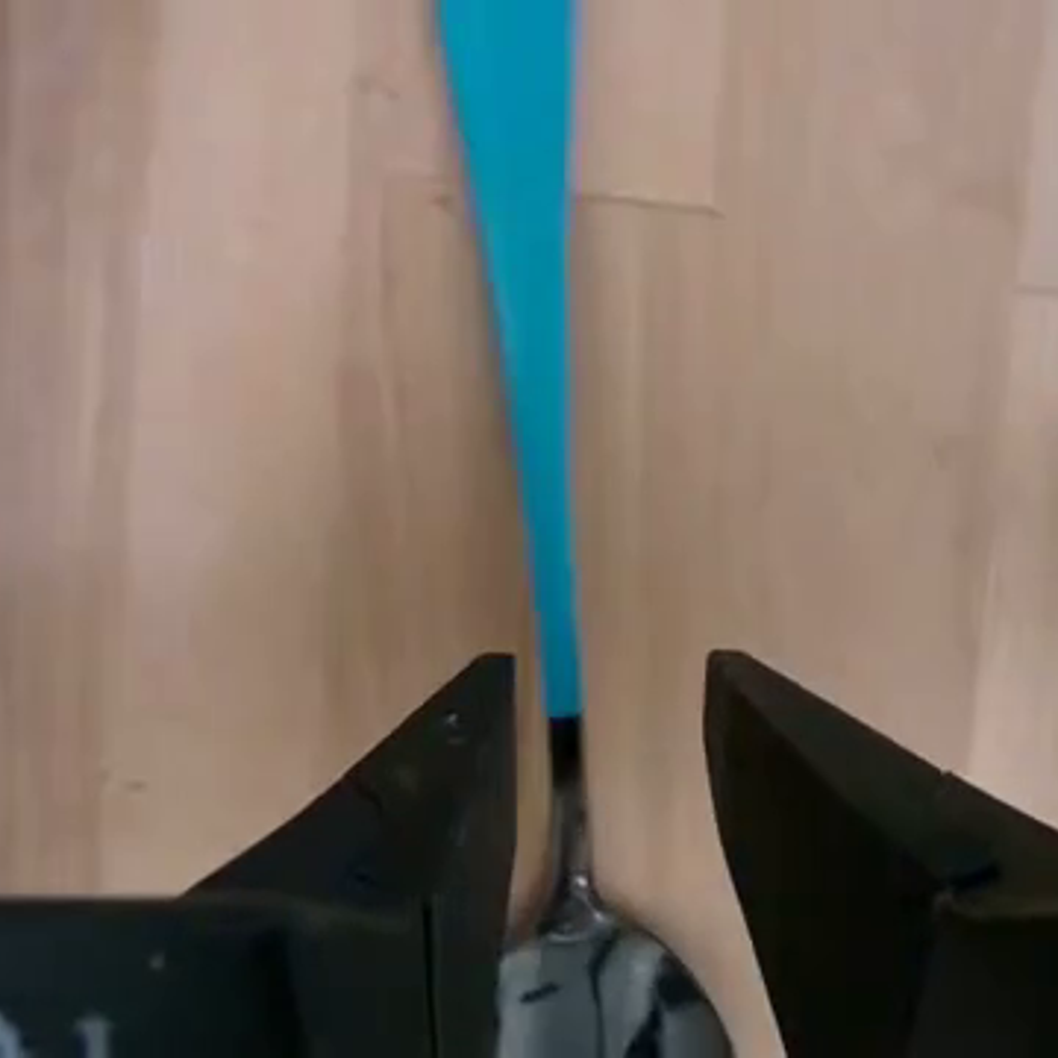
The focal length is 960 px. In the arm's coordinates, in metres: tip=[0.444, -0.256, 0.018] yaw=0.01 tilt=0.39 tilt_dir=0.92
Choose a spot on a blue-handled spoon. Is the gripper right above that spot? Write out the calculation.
Blue-handled spoon: pixel (598, 994)
Where the gripper would land: (575, 680)
Error right in the picture ≈ 0.003 m
Error up in the picture ≈ -0.042 m
Picture right, in the arm's axes = (cos(yaw), sin(yaw)) = (cos(0.01), sin(0.01)) = (1.000, 0.010)
Picture up, in the arm's axes = (-sin(yaw), cos(yaw)) = (-0.010, 1.000)
Move = error right × picture right + error up × picture up = 0.003 × (1.000, 0.010) + (-0.042) × (-0.010, 1.000) = (0.003, -0.042) m
New position = tip + move = (0.444, -0.256) + (0.003, -0.042) = (0.447, -0.298) m
Distance to move = √(0.003² + (-0.042)²) = 0.042 m
Lined up (within 0.02 m)? 0.042 ≥ 0.02, so no
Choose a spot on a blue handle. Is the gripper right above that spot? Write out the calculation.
Blue handle: pixel (512, 74)
Where the gripper would land: (575, 680)
Error right in the picture ≈ -0.009 m
Error up in the picture ≈ 0.074 m
Picture right, in the arm's axes = (cos(yaw), sin(yaw)) = (cos(0.01), sin(0.01)) = (1.000, 0.010)
Picture up, in the arm's axes = (-sin(yaw), cos(yaw)) = (-0.010, 1.000)
Move = error right × picture right + error up × picture up = -0.009 × (1.000, 0.010) + 0.074 × (-0.010, 1.000) = (-0.010, 0.074) m
New position = tip + move = (0.444, -0.256) + (-0.010, 0.074) = (0.434, -0.182) m
Distance to move = √((-0.010)² + 0.074²) = 0.075 m
Lined up (within 0.02 m)? 0.075 ≥ 0.02, so no
